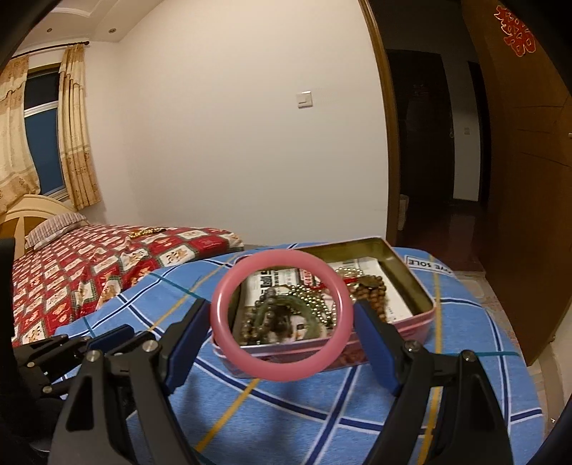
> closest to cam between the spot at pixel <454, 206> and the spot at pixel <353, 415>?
The spot at pixel <353, 415>
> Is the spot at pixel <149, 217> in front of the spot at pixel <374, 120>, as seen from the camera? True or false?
False
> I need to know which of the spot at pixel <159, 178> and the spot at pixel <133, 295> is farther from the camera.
The spot at pixel <159, 178>
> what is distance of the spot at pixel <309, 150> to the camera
1.155 m
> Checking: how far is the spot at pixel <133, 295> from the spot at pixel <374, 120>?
1.227 m
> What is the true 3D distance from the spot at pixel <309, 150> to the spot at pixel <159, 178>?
1.316 m
